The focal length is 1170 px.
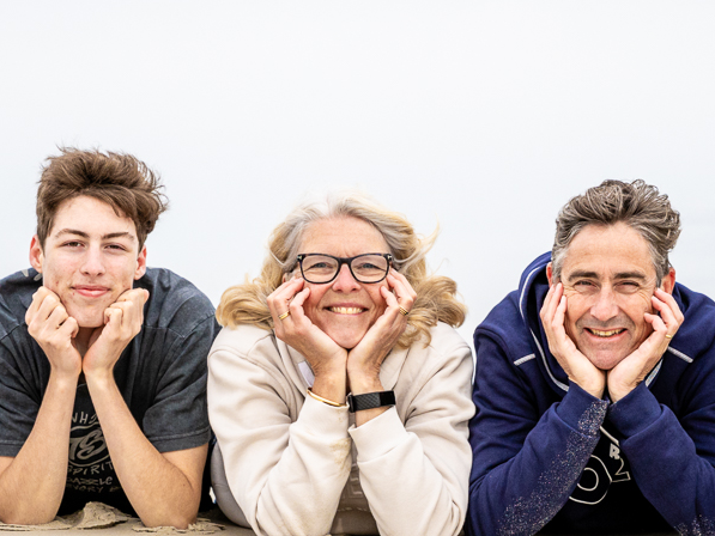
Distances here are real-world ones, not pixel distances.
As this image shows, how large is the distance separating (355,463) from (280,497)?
330mm

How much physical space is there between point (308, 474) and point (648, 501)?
1.34 meters

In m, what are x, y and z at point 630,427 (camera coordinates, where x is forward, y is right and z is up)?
(4.08, 0.95, -0.56)

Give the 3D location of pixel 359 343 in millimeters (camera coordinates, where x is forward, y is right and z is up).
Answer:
(4402, 8, -289)

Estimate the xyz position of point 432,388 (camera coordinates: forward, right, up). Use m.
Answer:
(4.49, 0.29, -0.46)

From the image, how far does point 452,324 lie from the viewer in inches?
186

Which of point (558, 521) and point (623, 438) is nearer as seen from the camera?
point (623, 438)

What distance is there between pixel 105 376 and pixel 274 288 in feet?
2.51

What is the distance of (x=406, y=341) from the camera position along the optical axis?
4512mm

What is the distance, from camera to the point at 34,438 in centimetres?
467

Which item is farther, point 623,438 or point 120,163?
point 120,163

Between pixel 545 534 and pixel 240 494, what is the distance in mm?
1331

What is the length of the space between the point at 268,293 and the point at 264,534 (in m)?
0.96

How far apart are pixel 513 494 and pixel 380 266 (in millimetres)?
998

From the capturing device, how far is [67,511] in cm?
517

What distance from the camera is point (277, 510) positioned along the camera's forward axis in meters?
4.38

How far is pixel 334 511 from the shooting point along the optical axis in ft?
14.5

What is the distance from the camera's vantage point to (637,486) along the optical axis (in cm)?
440

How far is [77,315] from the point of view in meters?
4.64

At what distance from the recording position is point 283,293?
4.40 metres
